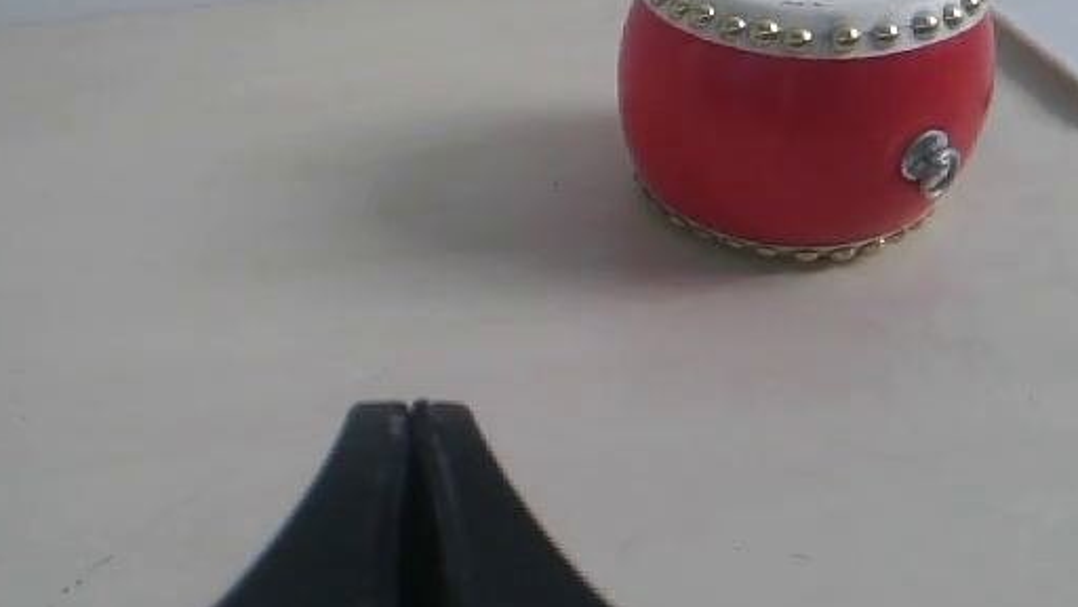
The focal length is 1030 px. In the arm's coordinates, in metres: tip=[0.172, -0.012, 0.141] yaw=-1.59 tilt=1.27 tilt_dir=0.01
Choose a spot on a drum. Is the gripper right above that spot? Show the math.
Drum: at (807, 53)
Spot straight below the gripper: below the picture
Offset right in the picture ≈ 0.121 m
Offset up in the picture ≈ 0.226 m
Picture right, in the arm's axes = (cos(yaw), sin(yaw)) = (cos(-1.59), sin(-1.59)) = (-0.019, -1.000)
Picture up, in the arm's axes = (-sin(yaw), cos(yaw)) = (1.000, -0.019)
Move = offset right × picture right + offset up × picture up = 0.121 × (-0.019, -1.000) + 0.226 × (1.000, -0.019) = (0.224, -0.125) m
New position = tip + move = (0.172, -0.012) + (0.224, -0.125) = (0.396, -0.137) m
Length of the move = √(0.224² + (-0.125)²) = 0.257 m
Lined up (within 0.02 m)? 0.257 ≥ 0.02, so no
